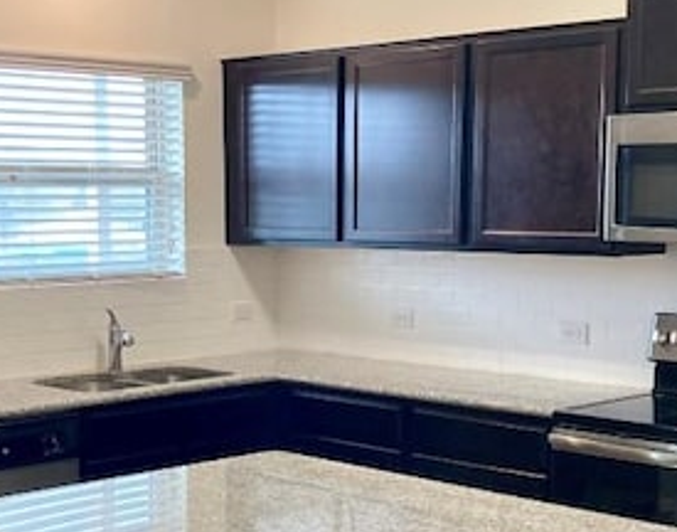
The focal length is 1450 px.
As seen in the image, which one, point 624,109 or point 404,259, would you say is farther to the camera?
point 404,259

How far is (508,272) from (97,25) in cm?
186

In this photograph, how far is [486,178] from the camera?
519 cm

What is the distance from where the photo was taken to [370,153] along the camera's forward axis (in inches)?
220

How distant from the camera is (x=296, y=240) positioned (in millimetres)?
5906

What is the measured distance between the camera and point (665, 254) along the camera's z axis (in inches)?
197

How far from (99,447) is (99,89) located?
1.56 meters

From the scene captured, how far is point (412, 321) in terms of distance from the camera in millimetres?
5889

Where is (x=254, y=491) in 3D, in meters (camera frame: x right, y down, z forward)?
(-0.19, 0.52, 3.33)

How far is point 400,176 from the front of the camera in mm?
5480

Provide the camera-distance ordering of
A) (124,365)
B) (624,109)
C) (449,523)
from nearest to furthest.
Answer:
(449,523), (624,109), (124,365)

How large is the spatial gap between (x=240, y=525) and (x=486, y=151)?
2.50 meters

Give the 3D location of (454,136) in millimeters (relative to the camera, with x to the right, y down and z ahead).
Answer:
(417, -461, 5281)

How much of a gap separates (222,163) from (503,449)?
80.2 inches

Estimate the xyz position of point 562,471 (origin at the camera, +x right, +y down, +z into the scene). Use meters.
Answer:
(0.71, 0.65, 4.57)

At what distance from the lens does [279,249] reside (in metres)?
6.42

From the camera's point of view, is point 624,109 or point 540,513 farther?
point 624,109

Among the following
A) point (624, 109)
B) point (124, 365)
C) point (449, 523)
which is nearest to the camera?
point (449, 523)

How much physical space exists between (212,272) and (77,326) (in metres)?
0.73

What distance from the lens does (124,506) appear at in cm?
320

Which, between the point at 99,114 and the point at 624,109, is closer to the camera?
the point at 624,109

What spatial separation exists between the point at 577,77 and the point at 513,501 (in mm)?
2041

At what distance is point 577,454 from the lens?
4.51 metres
